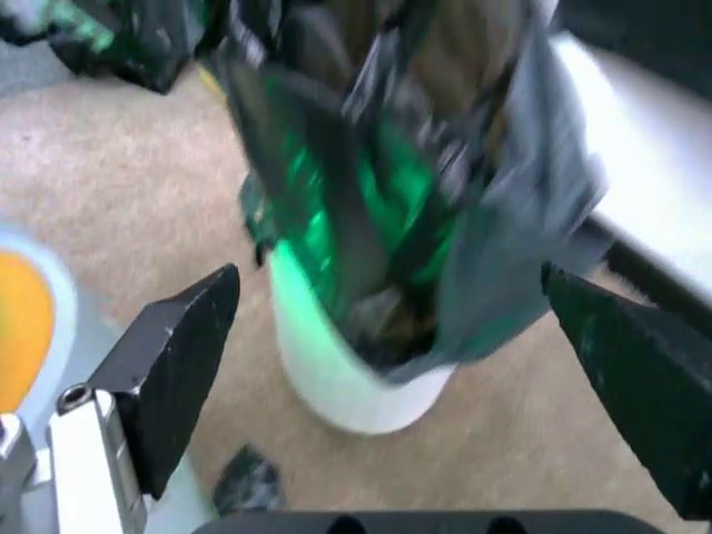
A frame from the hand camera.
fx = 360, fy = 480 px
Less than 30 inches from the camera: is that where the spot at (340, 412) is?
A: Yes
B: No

A: Yes

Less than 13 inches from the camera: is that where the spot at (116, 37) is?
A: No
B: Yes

A: No

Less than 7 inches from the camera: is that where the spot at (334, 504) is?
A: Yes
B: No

B: No

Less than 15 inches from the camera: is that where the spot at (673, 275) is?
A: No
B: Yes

A: No

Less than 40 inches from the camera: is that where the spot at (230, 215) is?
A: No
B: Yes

B: Yes

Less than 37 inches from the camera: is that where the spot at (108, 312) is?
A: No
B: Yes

B: Yes

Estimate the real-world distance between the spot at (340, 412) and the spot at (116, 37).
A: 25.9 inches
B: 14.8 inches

A: 25.9 inches

